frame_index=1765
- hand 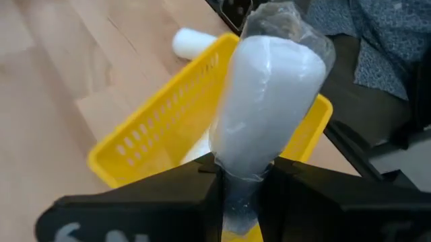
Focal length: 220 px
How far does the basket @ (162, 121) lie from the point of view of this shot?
17.1 centimetres

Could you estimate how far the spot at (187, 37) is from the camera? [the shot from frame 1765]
22.1 centimetres

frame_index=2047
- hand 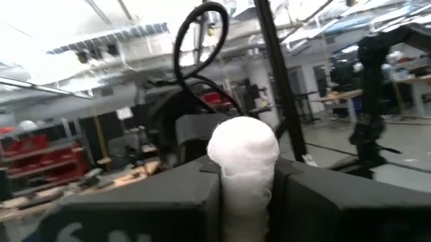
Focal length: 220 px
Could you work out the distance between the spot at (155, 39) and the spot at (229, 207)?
477.4 centimetres

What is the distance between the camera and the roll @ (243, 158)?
7.8 centimetres

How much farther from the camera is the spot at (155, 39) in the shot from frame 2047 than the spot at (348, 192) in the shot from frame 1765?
431.7 centimetres

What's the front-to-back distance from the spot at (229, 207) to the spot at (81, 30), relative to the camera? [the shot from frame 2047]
360.7 centimetres

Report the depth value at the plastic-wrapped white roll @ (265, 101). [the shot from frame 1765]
6.2 centimetres

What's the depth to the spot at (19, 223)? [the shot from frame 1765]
15.3 centimetres

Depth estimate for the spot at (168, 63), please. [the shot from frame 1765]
23.2 centimetres

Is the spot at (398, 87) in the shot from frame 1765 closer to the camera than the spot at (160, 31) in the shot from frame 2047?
yes

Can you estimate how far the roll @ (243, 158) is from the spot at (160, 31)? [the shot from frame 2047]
453.2 centimetres

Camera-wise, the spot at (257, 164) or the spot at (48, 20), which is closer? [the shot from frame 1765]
the spot at (257, 164)

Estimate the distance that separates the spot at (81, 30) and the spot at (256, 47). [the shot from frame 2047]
337.1 centimetres

